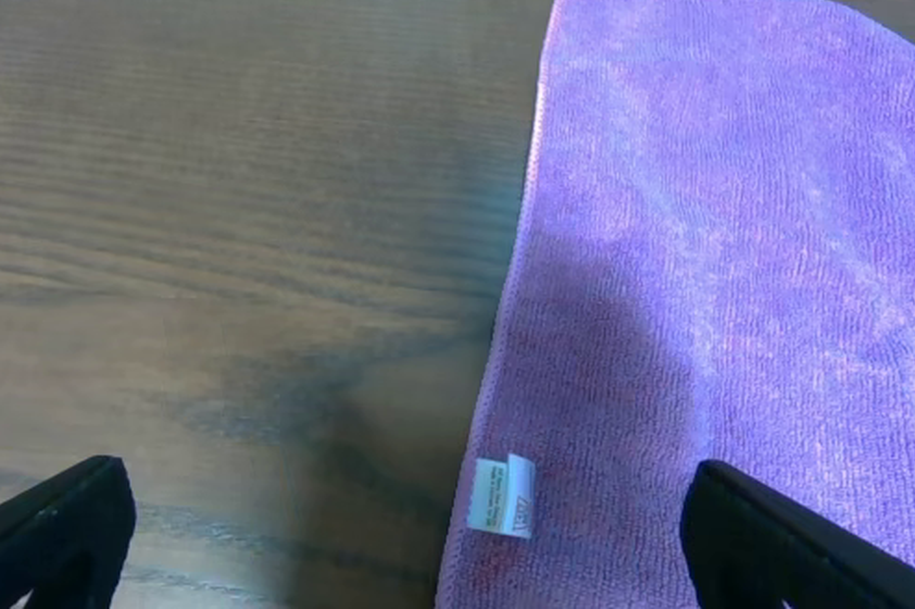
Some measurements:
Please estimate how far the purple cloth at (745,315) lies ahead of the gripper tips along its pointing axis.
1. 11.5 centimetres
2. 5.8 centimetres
1. 11.5 centimetres
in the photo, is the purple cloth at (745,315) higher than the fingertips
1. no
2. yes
2. yes
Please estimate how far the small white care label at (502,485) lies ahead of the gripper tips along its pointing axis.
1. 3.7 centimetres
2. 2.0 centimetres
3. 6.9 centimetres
3. 6.9 centimetres
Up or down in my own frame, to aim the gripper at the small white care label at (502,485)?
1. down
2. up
1. down
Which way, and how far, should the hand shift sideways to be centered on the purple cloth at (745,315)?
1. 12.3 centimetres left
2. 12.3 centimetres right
2. 12.3 centimetres right
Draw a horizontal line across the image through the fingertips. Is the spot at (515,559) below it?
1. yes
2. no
1. yes
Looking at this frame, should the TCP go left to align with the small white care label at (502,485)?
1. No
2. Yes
1. No
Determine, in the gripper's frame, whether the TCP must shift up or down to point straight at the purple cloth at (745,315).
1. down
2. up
1. down
